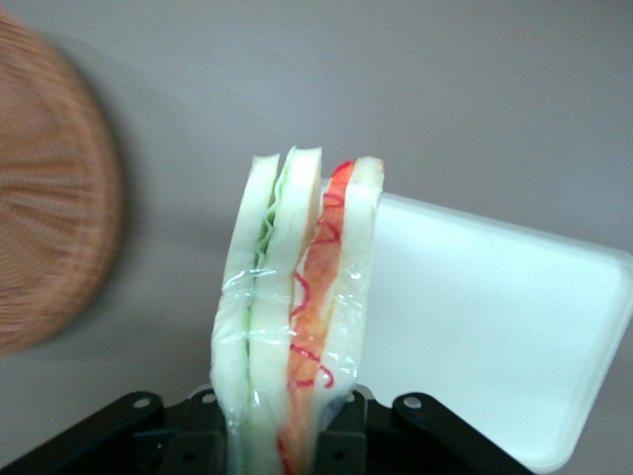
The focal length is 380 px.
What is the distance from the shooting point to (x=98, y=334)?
372 mm

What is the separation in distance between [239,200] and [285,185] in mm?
227

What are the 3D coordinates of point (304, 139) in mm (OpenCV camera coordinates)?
(-14, -96, 356)

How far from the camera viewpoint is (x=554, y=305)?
0.41 metres

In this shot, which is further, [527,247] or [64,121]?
[527,247]

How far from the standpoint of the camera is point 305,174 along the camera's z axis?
0.15 metres

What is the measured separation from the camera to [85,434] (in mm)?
99

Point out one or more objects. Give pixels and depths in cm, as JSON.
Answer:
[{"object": "basket", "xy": [45, 189], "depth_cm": 32.8}, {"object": "sandwich", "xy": [298, 308], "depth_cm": 11.5}, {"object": "tray", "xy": [485, 337], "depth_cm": 41.1}]

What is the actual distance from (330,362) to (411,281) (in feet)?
0.98

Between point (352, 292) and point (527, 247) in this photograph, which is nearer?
point (352, 292)

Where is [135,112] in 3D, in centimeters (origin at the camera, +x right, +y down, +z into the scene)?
(-16.2, -11.5, 33.6)

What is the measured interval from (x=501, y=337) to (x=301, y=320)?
0.37 meters

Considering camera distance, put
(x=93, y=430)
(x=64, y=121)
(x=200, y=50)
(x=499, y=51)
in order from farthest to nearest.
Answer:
(x=499, y=51) → (x=200, y=50) → (x=64, y=121) → (x=93, y=430)

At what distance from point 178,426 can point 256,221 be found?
0.07 m

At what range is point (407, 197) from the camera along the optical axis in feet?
1.23

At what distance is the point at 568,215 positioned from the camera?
39.4cm

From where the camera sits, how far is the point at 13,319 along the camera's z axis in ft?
1.06

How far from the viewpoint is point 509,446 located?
44.1 cm
